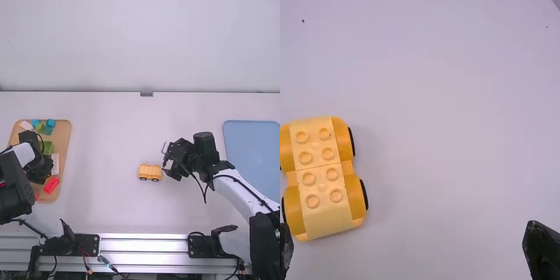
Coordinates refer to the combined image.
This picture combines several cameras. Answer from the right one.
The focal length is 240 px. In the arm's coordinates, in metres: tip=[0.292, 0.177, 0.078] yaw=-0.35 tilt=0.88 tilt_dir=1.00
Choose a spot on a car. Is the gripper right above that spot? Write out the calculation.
Car: pixel (321, 176)
Going straight down, the gripper lands at: (374, 242)
Error right in the image ≈ -0.044 m
Error up in the image ≈ 0.042 m
Image right, in the arm's axes = (cos(yaw), sin(yaw)) = (cos(-0.35), sin(-0.35)) = (0.939, -0.343)
Image up, in the arm's axes = (-sin(yaw), cos(yaw)) = (0.343, 0.939)
Move = error right × image right + error up × image up = -0.044 × (0.939, -0.343) + 0.042 × (0.343, 0.939) = (-0.027, 0.055) m
New position = tip + move = (0.292, 0.177) + (-0.027, 0.055) = (0.265, 0.232) m
Distance to move = √((-0.027)² + 0.055²) = 0.061 m
Lined up (within 0.02 m)? 0.061 ≥ 0.02, so no
